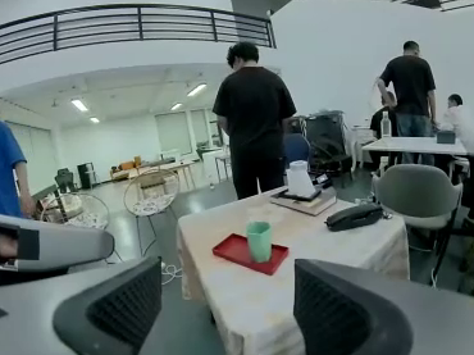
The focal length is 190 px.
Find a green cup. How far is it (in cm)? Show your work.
Position in the image: (258, 246)
Opposite edges: (258, 222), (258, 262)
Size in pixels = 262 − 222 = 40 px
Real size ≈ 10.0 cm
Depth = focal length × real size ÷ size in pixels = 190 × 10.0 ÷ 40 = 47.5 cm
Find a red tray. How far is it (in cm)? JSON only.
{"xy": [232, 249], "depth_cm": 52.9}
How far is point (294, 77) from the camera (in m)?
3.731
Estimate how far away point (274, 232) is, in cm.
58.5
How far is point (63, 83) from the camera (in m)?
2.558
